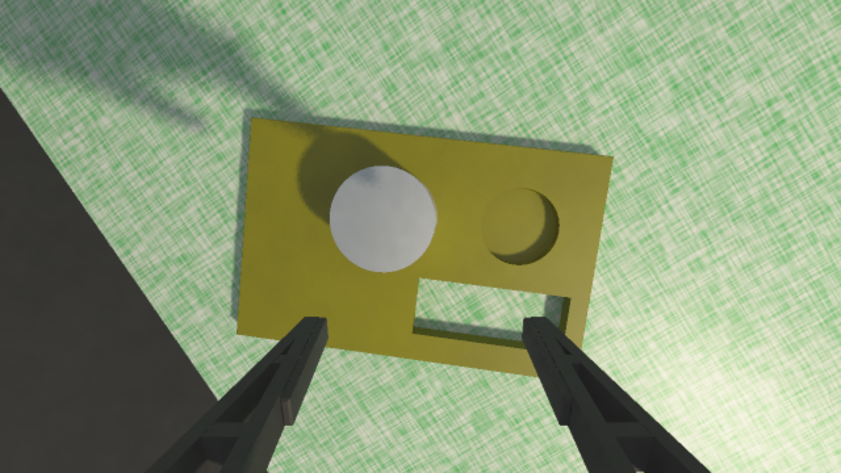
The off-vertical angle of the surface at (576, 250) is 90 degrees.
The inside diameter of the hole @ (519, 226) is 4.3 cm.
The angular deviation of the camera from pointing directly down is 7 degrees.
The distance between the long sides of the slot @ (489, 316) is 3.3 cm.
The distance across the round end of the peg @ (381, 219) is 5.1 cm.
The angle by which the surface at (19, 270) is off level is 90 degrees.
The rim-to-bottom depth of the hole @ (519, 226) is 0.8 cm.
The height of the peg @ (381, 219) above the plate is 3.3 cm.
